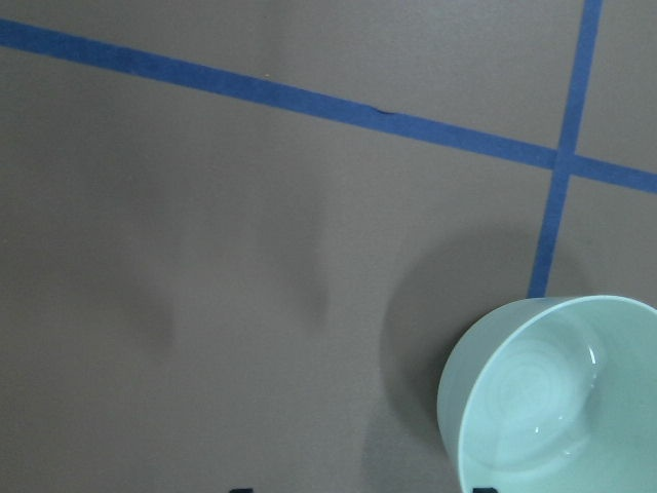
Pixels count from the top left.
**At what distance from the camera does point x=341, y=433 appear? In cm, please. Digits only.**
22.7

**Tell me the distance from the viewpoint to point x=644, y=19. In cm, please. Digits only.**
23.2

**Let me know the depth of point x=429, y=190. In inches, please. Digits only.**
8.7

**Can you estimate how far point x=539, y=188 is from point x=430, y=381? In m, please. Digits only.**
0.108

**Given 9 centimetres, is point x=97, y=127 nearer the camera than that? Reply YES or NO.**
NO.

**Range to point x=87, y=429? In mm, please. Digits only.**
205

